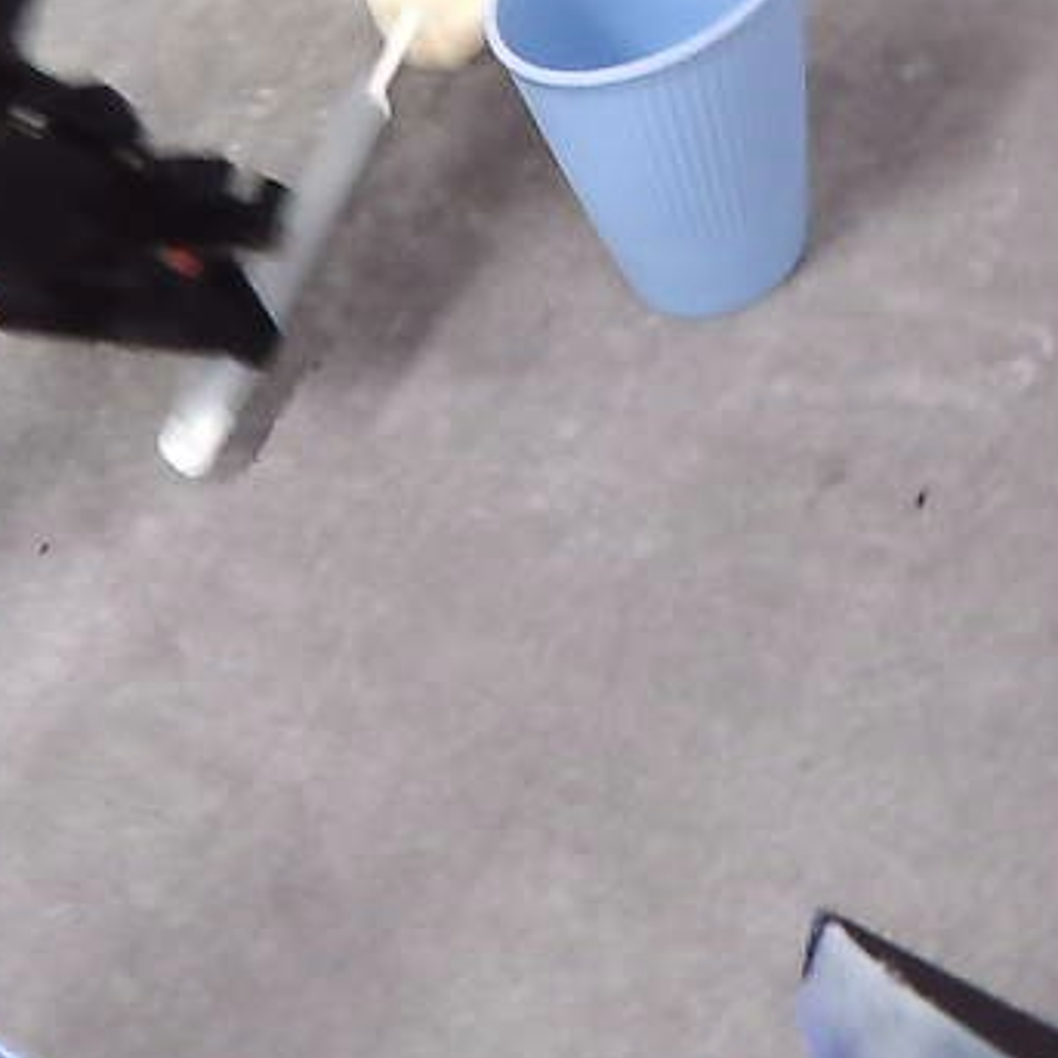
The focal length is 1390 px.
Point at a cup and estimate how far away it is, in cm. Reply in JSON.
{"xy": [689, 140], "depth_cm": 36.8}
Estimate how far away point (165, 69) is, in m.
0.628
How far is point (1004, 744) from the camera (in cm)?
33.9
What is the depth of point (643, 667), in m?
0.391
